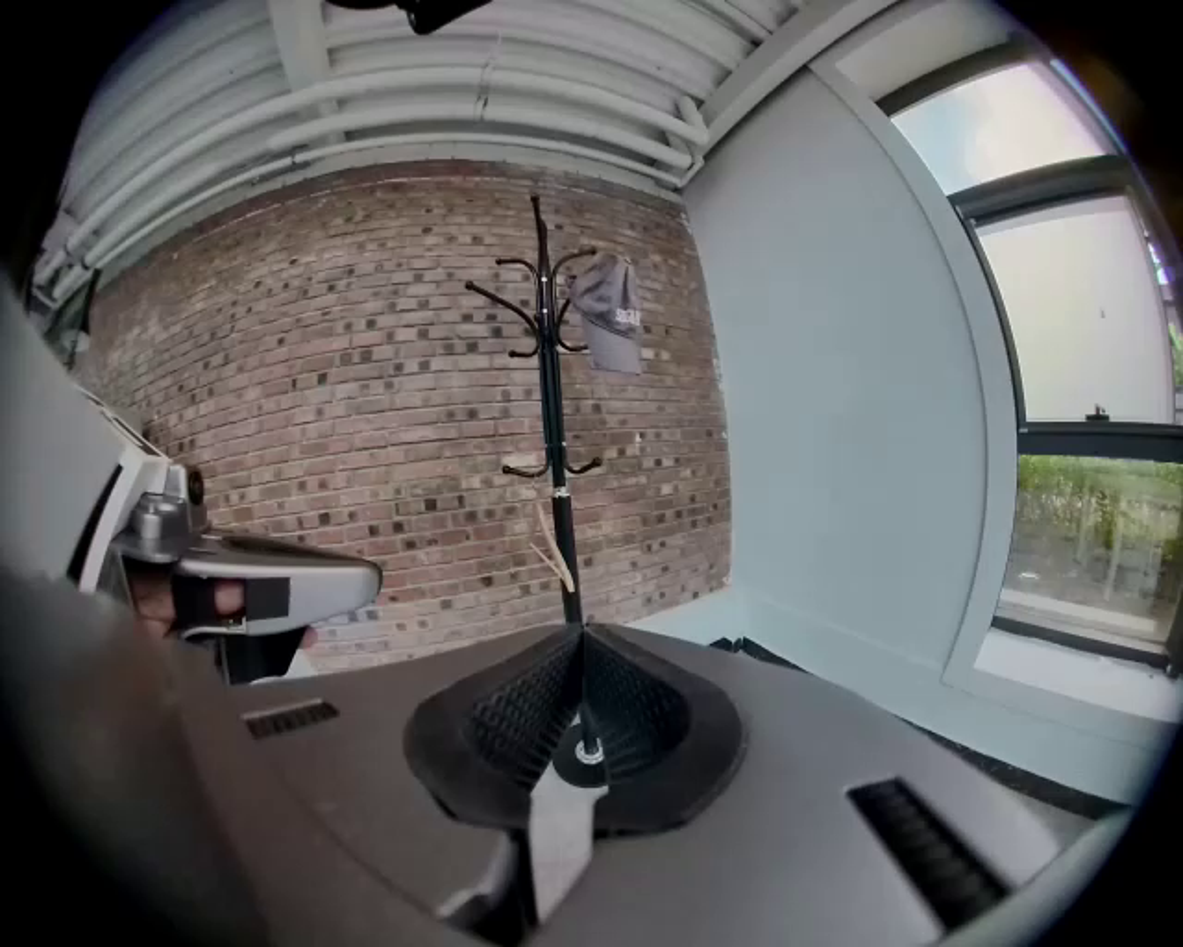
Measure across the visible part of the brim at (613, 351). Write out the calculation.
Actual size ≈ 11.7 cm
Edges: (586, 341), (640, 362)
Apparent size = √((640 - 586)² + (362 - 341)²) = 58 px
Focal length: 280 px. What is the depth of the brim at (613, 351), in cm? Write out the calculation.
Depth = focal length · actual size / apparent size = 280 · 11.7 / 58 = 56.5 cm
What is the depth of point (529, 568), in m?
1.013
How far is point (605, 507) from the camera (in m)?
1.111
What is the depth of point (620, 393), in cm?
111.3
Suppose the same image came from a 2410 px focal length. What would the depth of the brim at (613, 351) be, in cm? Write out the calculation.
Depth = focal length · actual size / apparent size = 2410 · 11.7 / 58 = 486.2 cm
